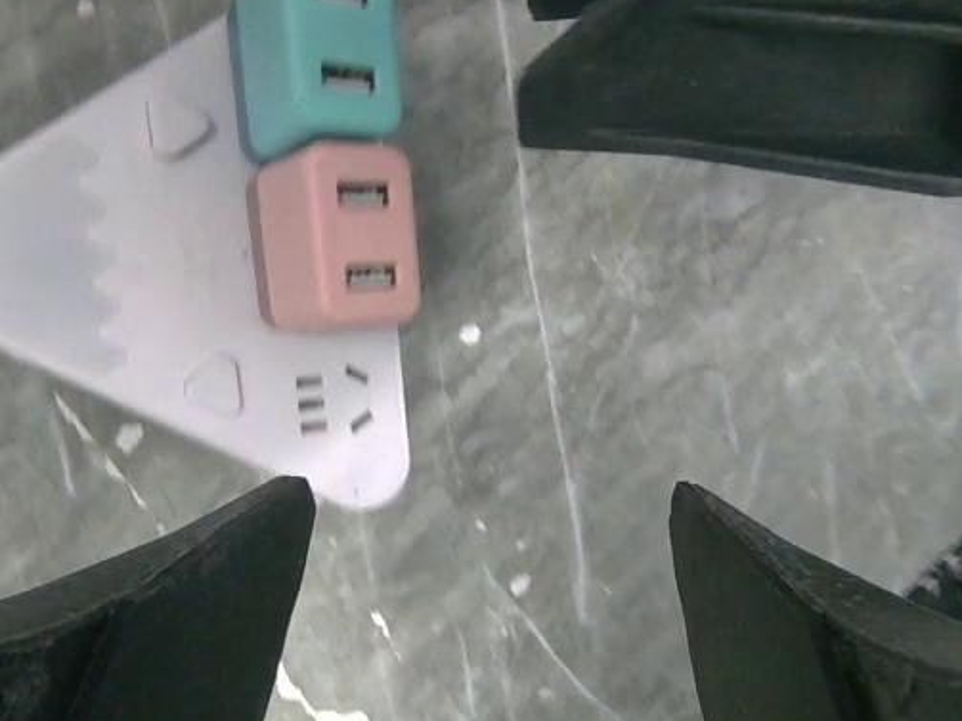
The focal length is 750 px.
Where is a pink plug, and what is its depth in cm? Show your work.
Location: (335, 234)
Opposite edges: (325, 141), (343, 328)
Size in pixels = √((343 - 325)² + (328 - 141)²) = 188 px
Physical size ≈ 4.0 cm
Depth = focal length × physical size / size in pixels = 750 × 4.0 / 188 = 16.0 cm
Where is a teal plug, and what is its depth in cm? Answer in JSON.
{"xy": [314, 43], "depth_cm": 15.5}
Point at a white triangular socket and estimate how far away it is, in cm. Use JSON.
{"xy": [121, 274], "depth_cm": 17.9}
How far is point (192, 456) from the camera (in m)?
0.230
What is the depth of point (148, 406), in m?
0.186
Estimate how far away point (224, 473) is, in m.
0.235
